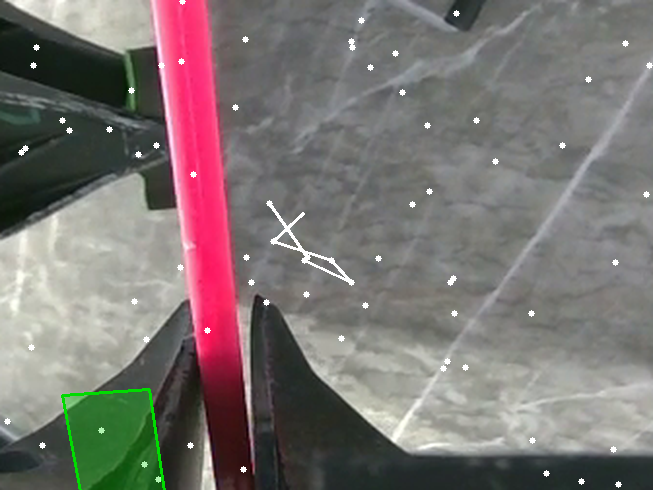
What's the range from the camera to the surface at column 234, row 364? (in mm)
108 millimeters
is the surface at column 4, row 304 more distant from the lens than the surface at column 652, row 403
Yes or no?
yes
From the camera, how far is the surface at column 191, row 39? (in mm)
89 millimeters
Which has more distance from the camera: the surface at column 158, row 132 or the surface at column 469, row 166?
the surface at column 469, row 166
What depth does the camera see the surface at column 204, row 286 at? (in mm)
101 millimeters
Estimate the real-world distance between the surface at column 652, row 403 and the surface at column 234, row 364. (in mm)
243 millimeters
